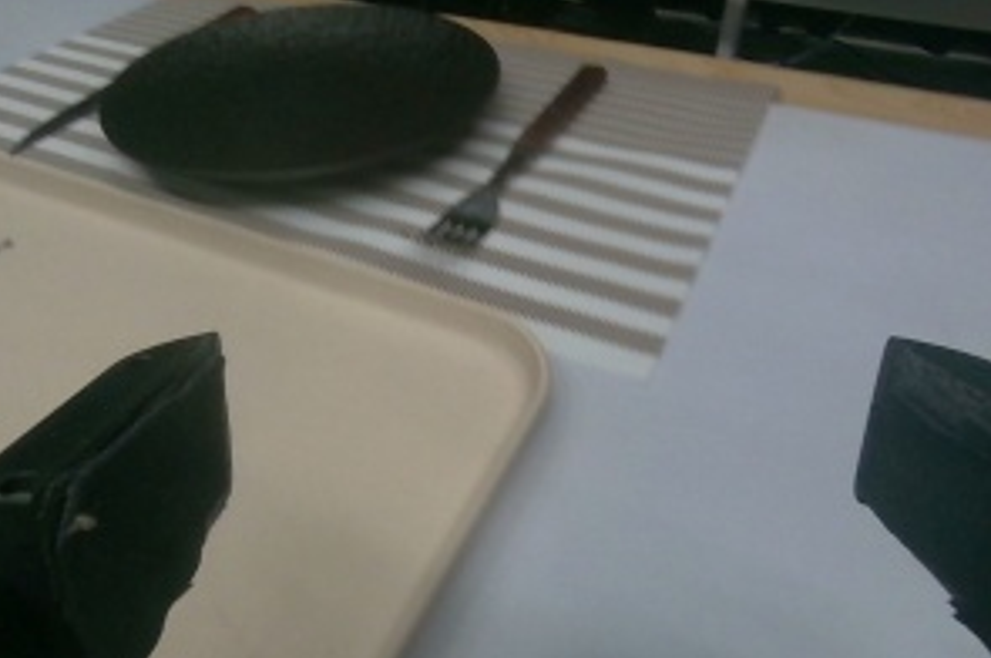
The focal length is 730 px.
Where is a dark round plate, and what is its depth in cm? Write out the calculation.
Position in the image: (300, 92)
Opposite edges: (109, 94), (492, 94)
Apparent size = 492 - 109 = 383 px
Real size ~ 20.2 cm
Depth = focal length * real size / apparent size = 730 * 20.2 / 383 = 38.5 cm
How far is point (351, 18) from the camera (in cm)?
45.4
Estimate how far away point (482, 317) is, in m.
0.26
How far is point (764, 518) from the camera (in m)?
0.21
